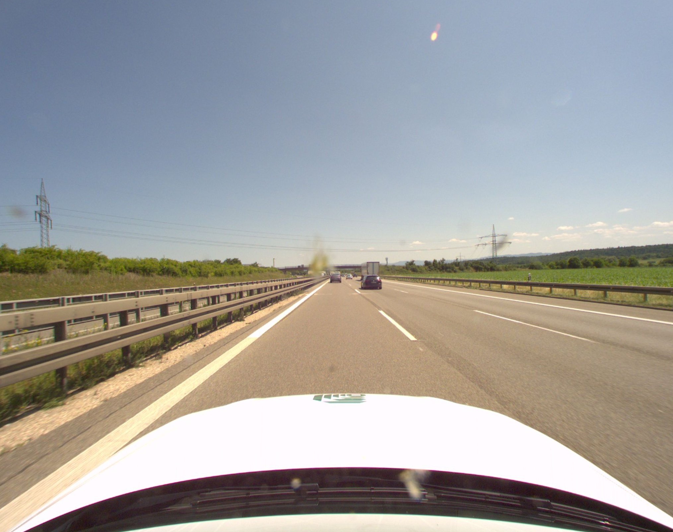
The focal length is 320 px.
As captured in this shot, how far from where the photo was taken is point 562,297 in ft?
57.7

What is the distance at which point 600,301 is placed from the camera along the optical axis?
1501 centimetres

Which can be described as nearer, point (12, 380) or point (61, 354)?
point (12, 380)

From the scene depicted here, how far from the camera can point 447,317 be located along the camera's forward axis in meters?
10.7

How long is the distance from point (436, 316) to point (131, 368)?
29.2 feet

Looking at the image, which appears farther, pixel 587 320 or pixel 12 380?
pixel 587 320

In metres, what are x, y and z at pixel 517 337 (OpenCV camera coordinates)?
(4.11, 1.61, 7.31)

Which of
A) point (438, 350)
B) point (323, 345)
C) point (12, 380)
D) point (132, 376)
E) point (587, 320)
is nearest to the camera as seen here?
point (12, 380)

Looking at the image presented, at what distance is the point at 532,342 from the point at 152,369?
7.26 meters

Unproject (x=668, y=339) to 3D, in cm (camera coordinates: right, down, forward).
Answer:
(710, 155, 690)

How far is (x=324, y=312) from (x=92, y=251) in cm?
4633

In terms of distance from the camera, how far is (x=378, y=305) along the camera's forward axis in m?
14.9

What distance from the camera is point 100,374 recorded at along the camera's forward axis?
4853mm

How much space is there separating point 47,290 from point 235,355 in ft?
122

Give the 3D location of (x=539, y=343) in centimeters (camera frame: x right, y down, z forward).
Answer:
(416, 158, 660)

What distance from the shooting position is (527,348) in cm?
623

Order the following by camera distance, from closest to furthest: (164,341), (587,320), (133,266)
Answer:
(164,341), (587,320), (133,266)

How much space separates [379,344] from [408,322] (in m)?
3.18

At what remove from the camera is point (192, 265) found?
7440 centimetres

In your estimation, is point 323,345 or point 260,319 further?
point 260,319

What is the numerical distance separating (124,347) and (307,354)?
313 centimetres

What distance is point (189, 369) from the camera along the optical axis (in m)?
5.18

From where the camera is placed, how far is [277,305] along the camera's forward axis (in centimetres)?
1613
